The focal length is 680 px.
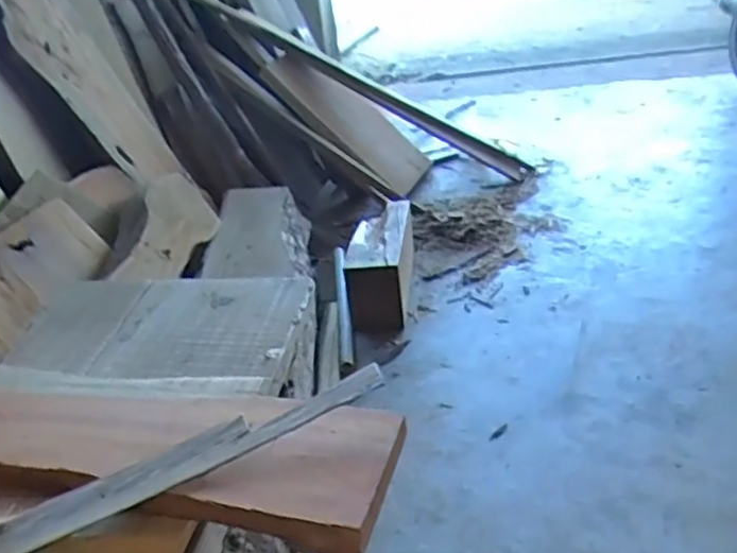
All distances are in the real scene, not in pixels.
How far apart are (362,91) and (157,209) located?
0.788 meters

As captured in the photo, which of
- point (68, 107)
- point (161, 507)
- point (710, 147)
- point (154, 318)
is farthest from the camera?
point (710, 147)

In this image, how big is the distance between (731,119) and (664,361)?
1.305 meters

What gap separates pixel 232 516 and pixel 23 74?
3.289 ft

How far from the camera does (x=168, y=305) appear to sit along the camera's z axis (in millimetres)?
872

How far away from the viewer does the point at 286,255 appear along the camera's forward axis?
1245mm

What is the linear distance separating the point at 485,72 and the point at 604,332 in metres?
1.841

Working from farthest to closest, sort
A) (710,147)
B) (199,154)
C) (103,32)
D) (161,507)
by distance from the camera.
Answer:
1. (710,147)
2. (199,154)
3. (103,32)
4. (161,507)

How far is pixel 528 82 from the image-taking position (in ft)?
8.432

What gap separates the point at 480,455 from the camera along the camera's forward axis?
3.349 feet

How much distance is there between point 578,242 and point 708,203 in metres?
0.358

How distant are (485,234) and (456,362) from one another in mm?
463

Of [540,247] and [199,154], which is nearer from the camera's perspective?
[540,247]

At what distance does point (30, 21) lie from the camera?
121.8 cm

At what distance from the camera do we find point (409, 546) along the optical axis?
2.942 feet

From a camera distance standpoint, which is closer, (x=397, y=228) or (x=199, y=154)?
(x=397, y=228)

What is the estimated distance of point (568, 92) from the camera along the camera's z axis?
229.9cm

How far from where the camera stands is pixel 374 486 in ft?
1.669

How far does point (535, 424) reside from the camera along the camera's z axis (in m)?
1.051

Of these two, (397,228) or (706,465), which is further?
(397,228)

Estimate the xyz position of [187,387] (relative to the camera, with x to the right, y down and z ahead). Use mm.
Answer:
(-174, 107, 659)

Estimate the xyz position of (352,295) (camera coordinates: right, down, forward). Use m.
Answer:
(-0.032, 0.037, 1.310)

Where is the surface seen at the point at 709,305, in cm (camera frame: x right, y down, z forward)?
(63.5, 5.3, 125.3)
